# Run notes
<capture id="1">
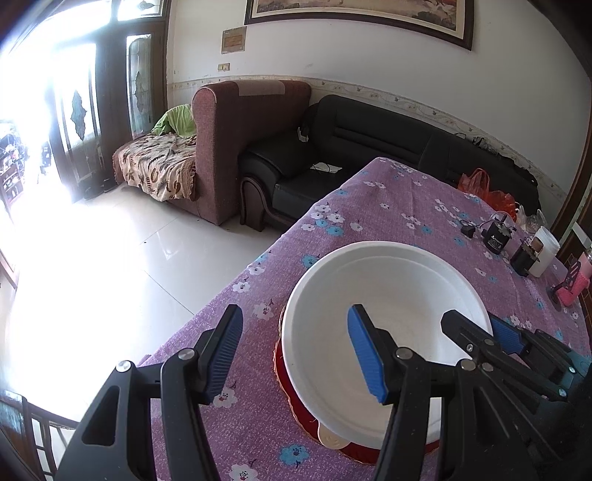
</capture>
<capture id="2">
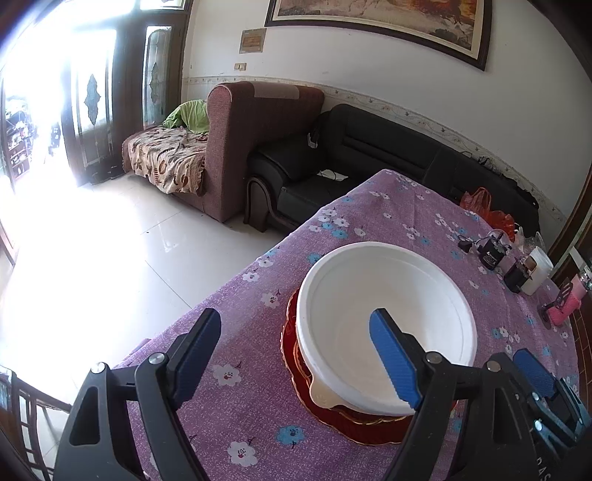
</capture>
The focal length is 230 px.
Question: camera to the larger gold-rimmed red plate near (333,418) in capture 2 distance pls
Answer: 5.5 inches or so.

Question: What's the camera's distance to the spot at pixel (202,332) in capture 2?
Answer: It's 3.4 inches away.

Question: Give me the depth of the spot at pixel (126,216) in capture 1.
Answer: Roughly 59.7 inches from the viewpoint.

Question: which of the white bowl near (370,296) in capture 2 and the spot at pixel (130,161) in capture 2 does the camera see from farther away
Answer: The spot at pixel (130,161) in capture 2 is further.

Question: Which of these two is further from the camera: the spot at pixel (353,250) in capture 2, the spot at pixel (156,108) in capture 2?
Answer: It would be the spot at pixel (156,108) in capture 2.

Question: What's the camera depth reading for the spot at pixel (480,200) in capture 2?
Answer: 35.3 inches, roughly.

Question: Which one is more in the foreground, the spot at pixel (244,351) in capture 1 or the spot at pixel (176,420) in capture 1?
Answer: The spot at pixel (176,420) in capture 1 is closer.

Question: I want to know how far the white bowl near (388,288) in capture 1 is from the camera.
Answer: The depth is 7.2 inches.

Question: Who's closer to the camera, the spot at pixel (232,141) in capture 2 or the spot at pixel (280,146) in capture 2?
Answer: The nearer one is the spot at pixel (232,141) in capture 2.

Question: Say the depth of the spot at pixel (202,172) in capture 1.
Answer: Its depth is about 48.4 inches.

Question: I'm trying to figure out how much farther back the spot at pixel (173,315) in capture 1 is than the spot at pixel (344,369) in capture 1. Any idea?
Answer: The gap is 34.0 inches.

